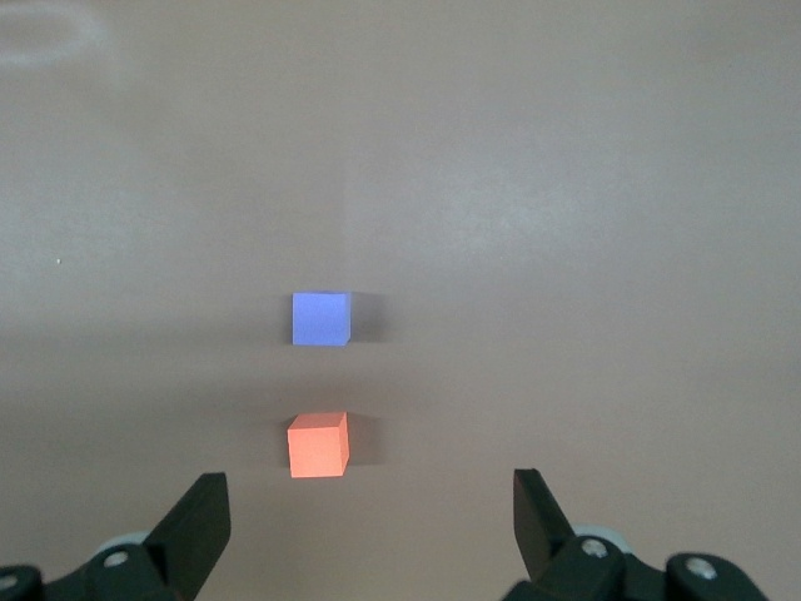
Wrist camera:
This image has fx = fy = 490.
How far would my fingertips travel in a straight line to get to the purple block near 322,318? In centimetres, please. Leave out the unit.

40.0

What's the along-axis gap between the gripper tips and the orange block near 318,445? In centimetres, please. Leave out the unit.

39.4

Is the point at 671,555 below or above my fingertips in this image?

below

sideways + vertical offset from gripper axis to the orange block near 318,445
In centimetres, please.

8.6 to the left / 15.5 down

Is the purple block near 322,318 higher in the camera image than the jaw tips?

yes

